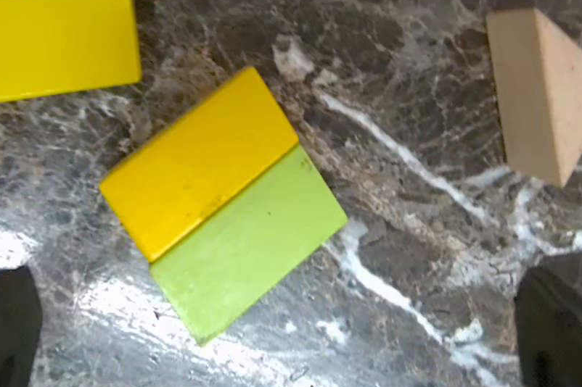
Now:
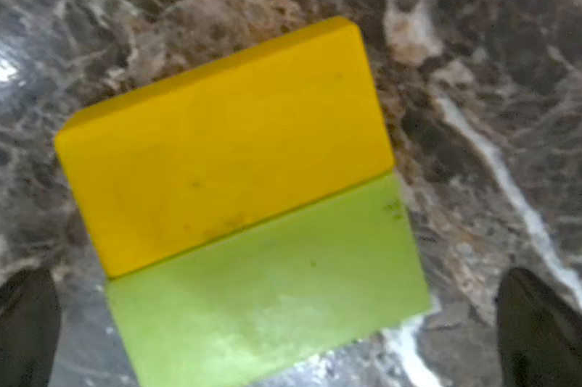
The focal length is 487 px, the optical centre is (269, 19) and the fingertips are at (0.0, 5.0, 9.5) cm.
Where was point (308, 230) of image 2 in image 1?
[261, 194]
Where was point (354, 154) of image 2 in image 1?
[273, 140]
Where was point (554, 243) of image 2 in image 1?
[422, 163]
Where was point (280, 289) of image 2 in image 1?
[254, 237]
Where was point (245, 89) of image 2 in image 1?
[201, 122]
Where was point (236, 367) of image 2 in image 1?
[240, 299]
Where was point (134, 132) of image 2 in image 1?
[144, 169]
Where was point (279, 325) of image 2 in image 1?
[259, 262]
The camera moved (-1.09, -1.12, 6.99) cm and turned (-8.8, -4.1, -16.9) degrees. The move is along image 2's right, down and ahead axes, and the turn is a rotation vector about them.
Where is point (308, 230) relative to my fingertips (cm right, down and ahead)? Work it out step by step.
Same point in image 1: (261, 194)
Lens distortion: small
With the camera's turn undone = (261, 194) rotated by (8.8, 4.1, 16.9) degrees = (257, 110)
Parallax in y = 110 - 230 = -120 px
Pixels from centre = 110 - 19 = 91 px
Depth = (focal length * move down - pixels from centre * move ahead) / parallax = (487 * (-1.12) - 91 * 6.99) / (-120) = (-545.44 - 636.09) / (-120) = -1181.53 / (-120) = 9.8 cm
Right of the camera ≈ 0.8 cm
Down from the camera ≈ 4.0 cm
From the fingertips = (right, down, depth) - fingertips = (0.8, 4.0, 9.8) - (0.0, 5.0, 9.5) = (0.8, -1.0, 0.3) cm
Between the fingers? maybe
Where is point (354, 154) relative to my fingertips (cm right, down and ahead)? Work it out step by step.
Same point in image 1: (273, 140)
Lens distortion: small
With the camera's turn undone = (273, 140) rotated by (8.8, 4.1, 16.9) degrees = (283, 65)
Parallax in y = 65 - 154 = -89 px
Pixels from centre = 65 - 19 = 46 px
Depth = (focal length * move down - pixels from centre * move ahead) / parallax = (487 * (-1.12) - 46 * 6.99) / (-89) = (-545.44 - 321.54) / (-89) = -866.98 / (-89) = 9.7 cm
Right of the camera ≈ 1.7 cm
Down from the camera ≈ 2.5 cm
From the fingertips = (right, down, depth) - fingertips = (1.7, 2.5, 9.7) - (0.0, 5.0, 9.5) = (1.7, -2.5, 0.2) cm
Between the fingers? no
